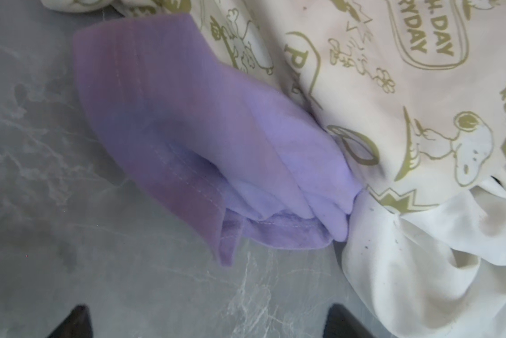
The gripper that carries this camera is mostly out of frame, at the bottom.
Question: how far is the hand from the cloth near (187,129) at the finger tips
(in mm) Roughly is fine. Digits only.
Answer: 61

